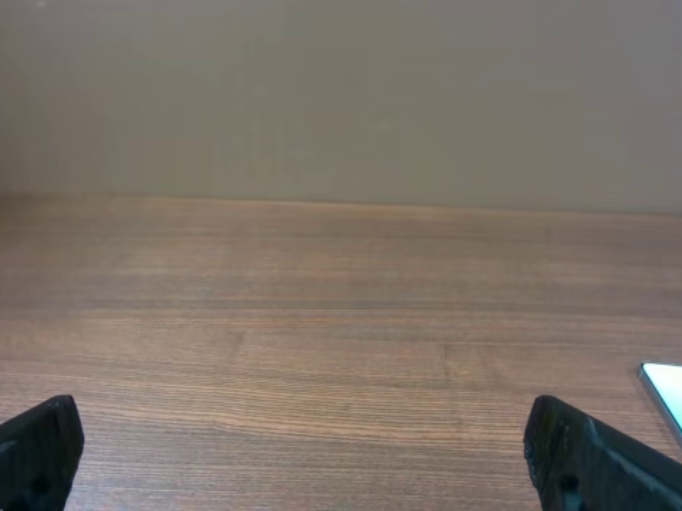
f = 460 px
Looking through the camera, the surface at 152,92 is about 565 mm away.
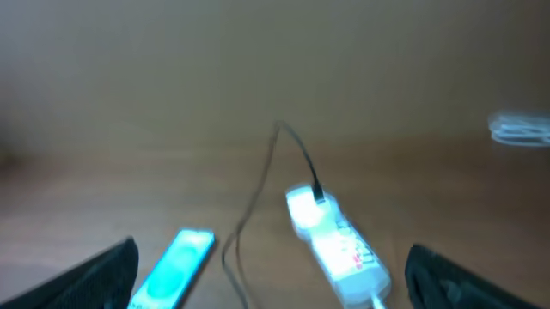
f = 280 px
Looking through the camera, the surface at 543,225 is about 381 mm away.
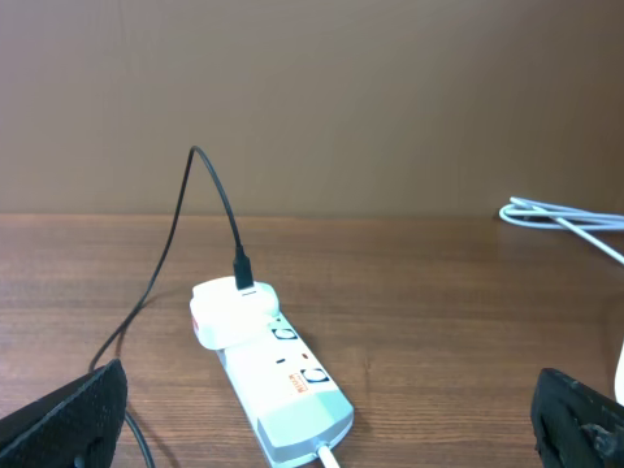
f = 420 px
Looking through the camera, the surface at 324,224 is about 618 mm away.
